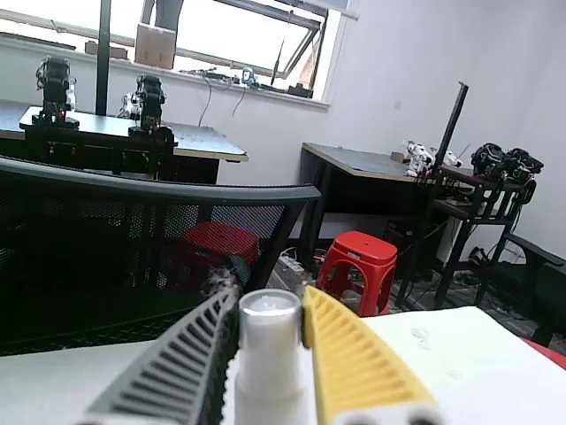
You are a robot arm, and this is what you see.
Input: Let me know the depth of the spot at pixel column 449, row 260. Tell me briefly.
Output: Around 2.1 m.
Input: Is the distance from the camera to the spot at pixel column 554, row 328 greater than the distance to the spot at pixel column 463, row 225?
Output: no
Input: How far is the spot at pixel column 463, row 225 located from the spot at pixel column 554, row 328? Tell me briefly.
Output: About 0.6 m apart.
